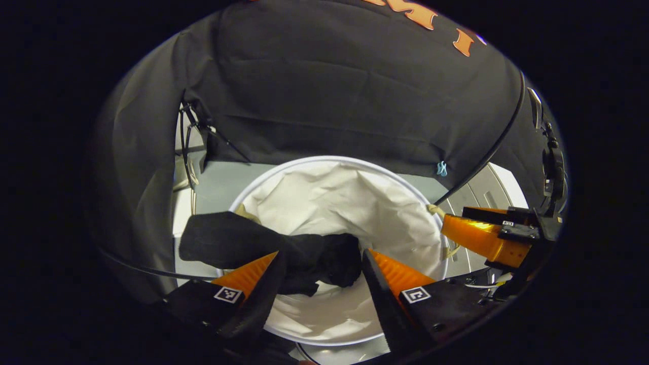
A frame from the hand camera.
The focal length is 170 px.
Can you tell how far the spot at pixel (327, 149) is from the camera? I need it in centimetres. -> 84.5 centimetres.
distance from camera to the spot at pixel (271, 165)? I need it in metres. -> 0.839 metres.
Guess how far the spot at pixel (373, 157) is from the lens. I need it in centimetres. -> 81.5 centimetres.
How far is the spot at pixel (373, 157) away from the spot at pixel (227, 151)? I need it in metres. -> 0.798 metres.
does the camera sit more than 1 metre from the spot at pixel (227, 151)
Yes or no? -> No.
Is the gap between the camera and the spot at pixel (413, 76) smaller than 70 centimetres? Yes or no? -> Yes.
